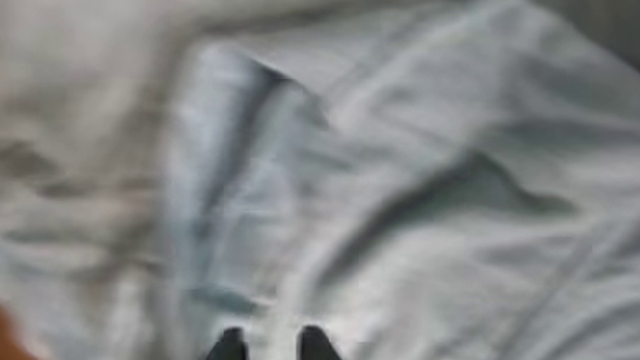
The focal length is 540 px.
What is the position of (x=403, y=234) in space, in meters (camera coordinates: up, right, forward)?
(-0.016, 0.025, 0.166)

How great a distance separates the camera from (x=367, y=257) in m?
0.171

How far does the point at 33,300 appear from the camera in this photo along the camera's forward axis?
0.202m

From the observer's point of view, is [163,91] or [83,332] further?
[83,332]

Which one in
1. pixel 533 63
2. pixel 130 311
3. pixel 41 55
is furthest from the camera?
pixel 130 311

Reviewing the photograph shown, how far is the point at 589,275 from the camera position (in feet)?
0.526

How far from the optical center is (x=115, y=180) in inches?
6.93

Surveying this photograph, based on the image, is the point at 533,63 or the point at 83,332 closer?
the point at 533,63

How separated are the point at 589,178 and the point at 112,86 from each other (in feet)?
0.468

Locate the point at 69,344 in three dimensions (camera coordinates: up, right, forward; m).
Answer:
(-0.066, -0.100, 0.207)

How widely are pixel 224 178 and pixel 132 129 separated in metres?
0.034

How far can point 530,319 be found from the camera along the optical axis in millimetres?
169

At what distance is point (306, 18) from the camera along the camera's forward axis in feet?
0.484

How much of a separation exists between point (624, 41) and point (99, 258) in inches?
6.91

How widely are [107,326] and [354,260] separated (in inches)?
3.97

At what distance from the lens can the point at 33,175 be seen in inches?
7.13

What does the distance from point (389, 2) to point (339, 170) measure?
5.0cm

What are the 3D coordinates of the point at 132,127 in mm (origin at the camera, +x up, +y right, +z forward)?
(17, -61, 168)

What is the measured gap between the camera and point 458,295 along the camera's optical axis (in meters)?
0.170

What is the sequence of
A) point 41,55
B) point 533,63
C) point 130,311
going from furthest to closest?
point 130,311
point 41,55
point 533,63

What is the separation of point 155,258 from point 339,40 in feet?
0.324

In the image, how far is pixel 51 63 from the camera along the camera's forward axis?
165 mm

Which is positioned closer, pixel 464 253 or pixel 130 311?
pixel 464 253
